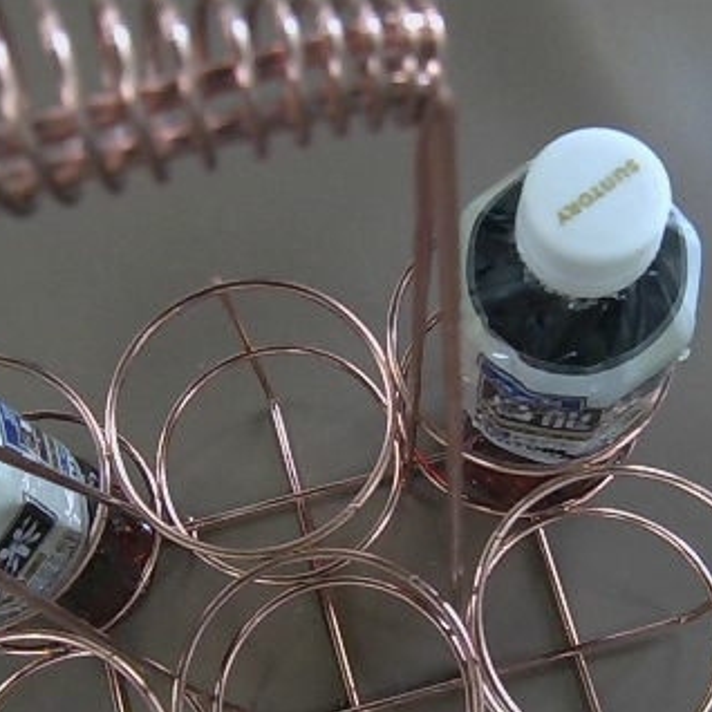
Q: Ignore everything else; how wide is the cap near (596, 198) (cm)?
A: 3.0 cm
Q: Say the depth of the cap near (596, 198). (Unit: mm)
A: 214 mm
